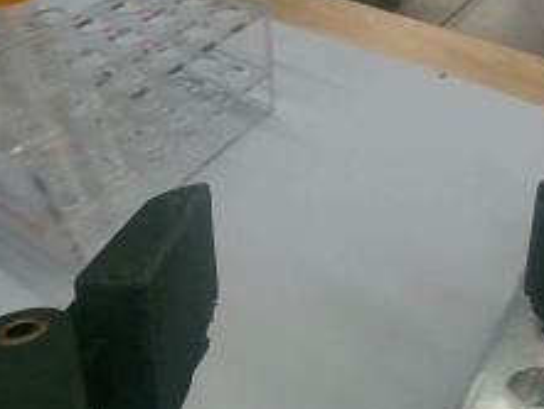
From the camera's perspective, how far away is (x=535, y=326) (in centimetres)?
14.4

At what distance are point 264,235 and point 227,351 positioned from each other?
2.62 inches

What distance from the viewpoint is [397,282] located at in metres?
0.248

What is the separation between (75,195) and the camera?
24.4 cm

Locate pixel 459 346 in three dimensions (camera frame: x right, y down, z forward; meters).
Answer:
(0.081, 0.061, 0.221)

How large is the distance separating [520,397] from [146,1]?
0.893ft

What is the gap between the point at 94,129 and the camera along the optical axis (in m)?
0.239

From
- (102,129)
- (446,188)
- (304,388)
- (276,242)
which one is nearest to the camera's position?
(304,388)

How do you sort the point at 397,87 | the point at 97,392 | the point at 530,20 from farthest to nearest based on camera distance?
the point at 530,20, the point at 397,87, the point at 97,392

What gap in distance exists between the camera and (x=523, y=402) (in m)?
0.129

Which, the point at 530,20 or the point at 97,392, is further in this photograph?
the point at 530,20

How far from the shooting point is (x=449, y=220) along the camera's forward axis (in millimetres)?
273

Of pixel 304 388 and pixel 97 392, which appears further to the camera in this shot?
pixel 304 388

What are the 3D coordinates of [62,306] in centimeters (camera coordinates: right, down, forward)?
(-9.3, 4.6, 25.0)

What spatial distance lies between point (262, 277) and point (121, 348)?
0.183 meters

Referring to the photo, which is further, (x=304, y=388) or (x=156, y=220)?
(x=304, y=388)

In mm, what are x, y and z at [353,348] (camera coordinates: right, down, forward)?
(35, 62, 225)

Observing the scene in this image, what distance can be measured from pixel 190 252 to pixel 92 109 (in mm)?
168

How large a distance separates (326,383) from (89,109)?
0.497 ft

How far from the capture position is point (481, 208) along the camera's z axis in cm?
27.8

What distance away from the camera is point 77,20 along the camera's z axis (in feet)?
0.966

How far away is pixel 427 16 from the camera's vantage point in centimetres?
188.5

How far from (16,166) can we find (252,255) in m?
0.107
